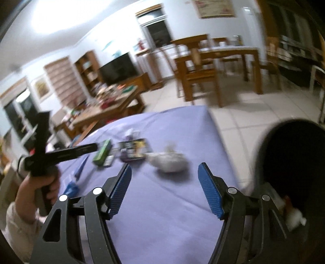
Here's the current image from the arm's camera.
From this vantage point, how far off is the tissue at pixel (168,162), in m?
roughly 0.202 m
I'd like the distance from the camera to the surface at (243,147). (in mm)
roughly 993 mm
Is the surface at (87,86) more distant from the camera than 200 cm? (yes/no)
yes
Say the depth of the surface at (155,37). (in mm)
roughly 2623 mm
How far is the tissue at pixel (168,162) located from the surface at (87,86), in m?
roughly 4.443 m
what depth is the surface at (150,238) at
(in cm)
roughly 13.7 cm
